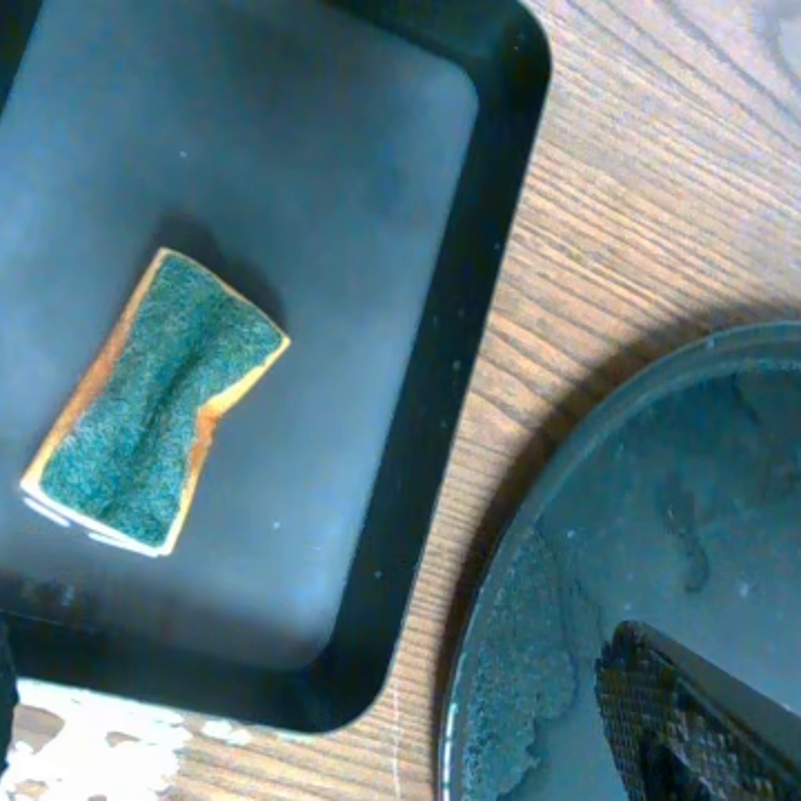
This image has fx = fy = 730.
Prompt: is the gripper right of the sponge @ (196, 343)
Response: yes

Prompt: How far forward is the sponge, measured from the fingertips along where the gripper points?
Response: 15.0 centimetres

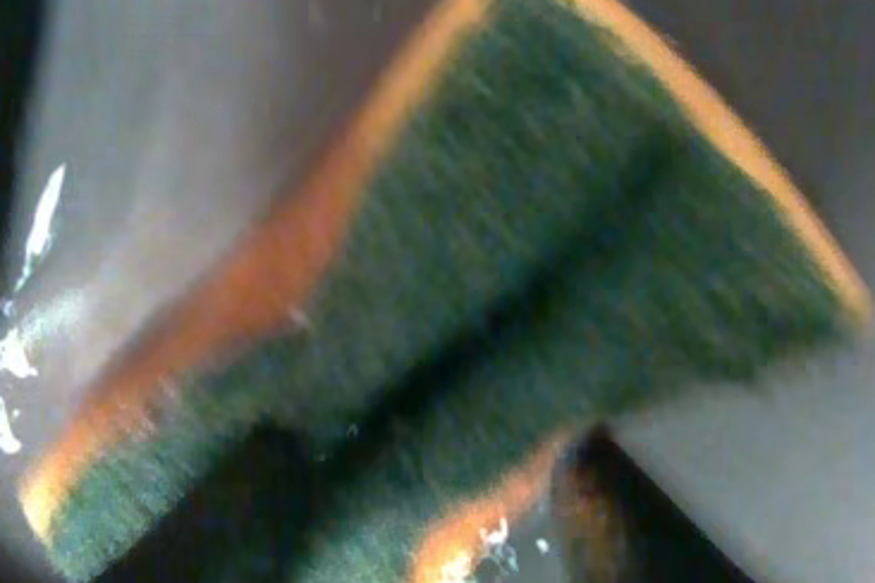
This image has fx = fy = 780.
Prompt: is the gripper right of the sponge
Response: no

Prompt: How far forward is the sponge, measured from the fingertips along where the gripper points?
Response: 1.7 centimetres

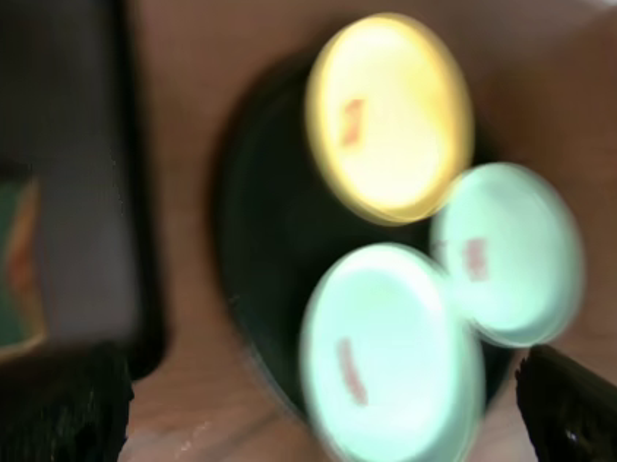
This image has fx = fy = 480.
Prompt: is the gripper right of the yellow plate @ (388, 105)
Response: no

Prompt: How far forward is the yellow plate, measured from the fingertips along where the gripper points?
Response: 37.4 centimetres

